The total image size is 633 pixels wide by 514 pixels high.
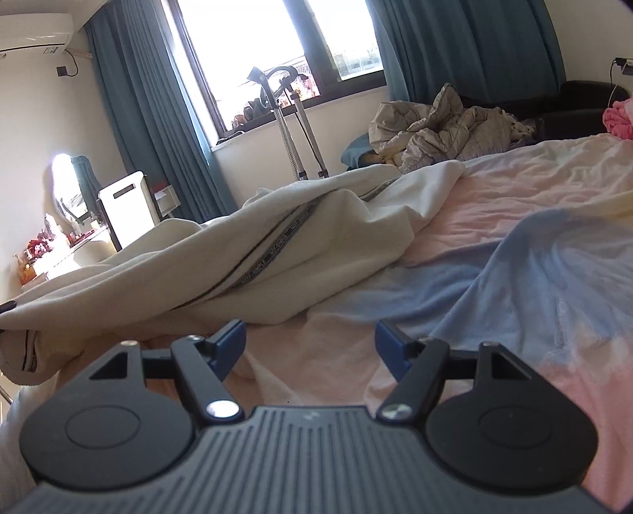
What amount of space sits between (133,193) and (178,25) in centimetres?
133.5

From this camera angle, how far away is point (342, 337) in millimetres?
273

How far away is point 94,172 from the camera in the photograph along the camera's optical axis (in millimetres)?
1529

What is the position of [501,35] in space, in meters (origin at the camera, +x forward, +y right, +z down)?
(1.065, 1.098, -1.261)

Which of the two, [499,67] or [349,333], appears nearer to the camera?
[349,333]

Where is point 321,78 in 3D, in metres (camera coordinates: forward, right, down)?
(1.578, 0.065, -1.082)

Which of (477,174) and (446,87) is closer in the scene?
(477,174)

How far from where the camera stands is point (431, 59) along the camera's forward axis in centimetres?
124.8

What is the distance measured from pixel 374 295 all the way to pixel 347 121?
151.7 cm

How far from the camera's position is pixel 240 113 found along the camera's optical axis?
1851 millimetres

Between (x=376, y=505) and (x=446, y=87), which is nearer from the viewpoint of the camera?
(x=376, y=505)

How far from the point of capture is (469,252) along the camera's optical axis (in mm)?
320

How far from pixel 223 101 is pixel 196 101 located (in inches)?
8.42

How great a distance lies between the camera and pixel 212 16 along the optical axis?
57.53 inches

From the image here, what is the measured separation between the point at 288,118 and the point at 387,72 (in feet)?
2.136

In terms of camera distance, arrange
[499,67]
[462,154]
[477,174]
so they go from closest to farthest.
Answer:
[477,174]
[462,154]
[499,67]

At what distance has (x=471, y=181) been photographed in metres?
0.488

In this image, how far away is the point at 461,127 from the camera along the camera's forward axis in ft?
3.329

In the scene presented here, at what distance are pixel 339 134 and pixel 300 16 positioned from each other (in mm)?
832

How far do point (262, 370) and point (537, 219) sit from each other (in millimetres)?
360

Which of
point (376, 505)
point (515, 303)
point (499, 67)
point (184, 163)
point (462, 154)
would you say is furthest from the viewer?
point (184, 163)

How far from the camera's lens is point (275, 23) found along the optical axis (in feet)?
4.789

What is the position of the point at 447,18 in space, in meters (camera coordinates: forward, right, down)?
(1.100, 0.754, -1.304)
